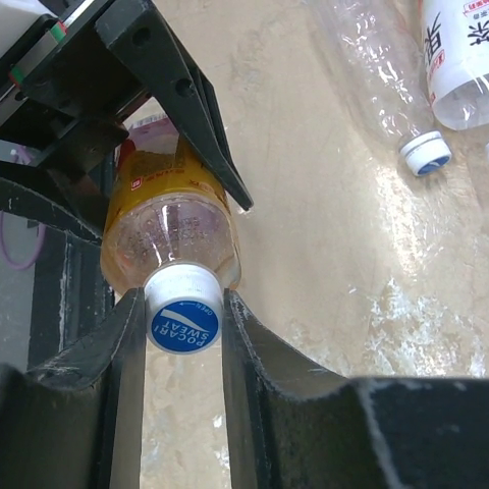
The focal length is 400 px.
**Question:** Please say whether the bottle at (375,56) appears left or right of the white cap at (184,306) in the photo.
**Answer:** Right

**Question:** Looking at the bottle, would the white cap at (184,306) have to come closer to the camera or go farther from it to end up there?
**Answer:** Farther

**Question:** Picture-wise, does getting the white cap at (184,306) to the bottle require moving it down or up?
**Answer:** Up

